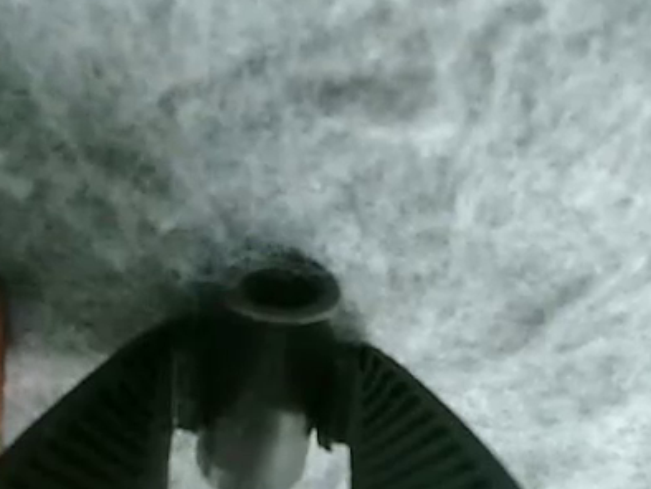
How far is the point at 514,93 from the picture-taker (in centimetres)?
9.0

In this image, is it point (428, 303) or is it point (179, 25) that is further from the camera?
point (428, 303)

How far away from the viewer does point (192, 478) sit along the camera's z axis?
12.8 cm

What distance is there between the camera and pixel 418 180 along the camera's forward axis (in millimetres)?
96

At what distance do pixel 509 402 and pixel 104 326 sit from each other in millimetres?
62

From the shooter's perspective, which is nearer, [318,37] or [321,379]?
[318,37]

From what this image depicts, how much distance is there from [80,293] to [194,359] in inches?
0.72

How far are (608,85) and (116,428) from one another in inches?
2.90

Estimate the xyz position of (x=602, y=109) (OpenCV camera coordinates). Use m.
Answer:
(0.034, -0.017, 0.092)

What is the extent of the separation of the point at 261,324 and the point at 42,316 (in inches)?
1.27

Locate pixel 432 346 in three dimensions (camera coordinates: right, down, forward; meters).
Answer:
(0.015, 0.015, 0.111)

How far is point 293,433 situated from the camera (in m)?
0.107

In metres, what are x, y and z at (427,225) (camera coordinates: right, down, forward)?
(0.013, -0.003, 0.099)

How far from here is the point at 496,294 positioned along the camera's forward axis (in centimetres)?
10.6

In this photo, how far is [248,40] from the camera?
0.084 m

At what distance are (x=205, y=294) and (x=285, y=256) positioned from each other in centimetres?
1.3

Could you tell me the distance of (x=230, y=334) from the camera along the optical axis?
0.329 feet

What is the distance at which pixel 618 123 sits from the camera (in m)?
0.093

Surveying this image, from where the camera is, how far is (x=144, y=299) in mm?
104
